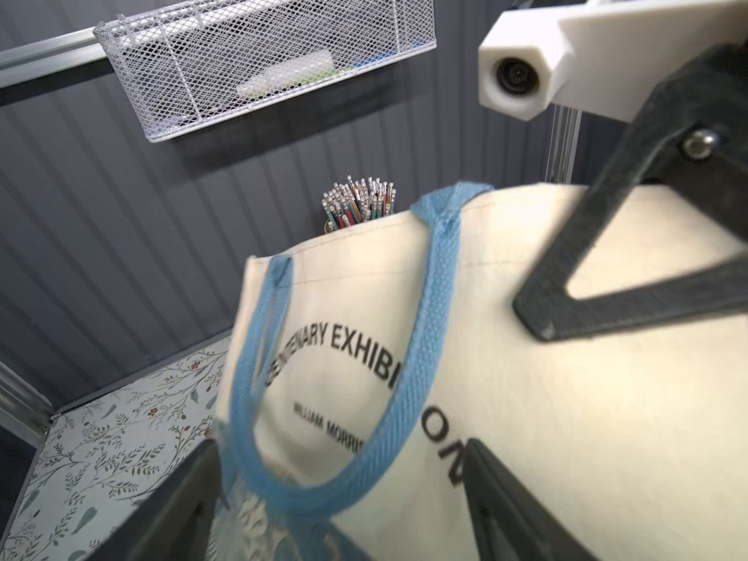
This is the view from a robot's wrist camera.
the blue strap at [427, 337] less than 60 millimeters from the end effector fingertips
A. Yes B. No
A. Yes
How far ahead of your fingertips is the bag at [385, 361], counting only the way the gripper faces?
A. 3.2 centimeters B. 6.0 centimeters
A. 3.2 centimeters
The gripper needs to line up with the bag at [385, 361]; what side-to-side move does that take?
Right by 1.7 centimeters.
